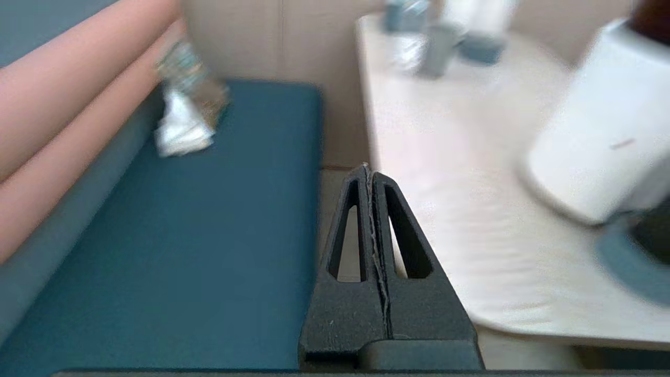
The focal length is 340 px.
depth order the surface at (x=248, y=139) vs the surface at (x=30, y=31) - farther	the surface at (x=248, y=139)
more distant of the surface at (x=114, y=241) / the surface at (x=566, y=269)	the surface at (x=114, y=241)
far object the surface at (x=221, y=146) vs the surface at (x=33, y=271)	the surface at (x=221, y=146)
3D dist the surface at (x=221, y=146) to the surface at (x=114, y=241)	414 millimeters
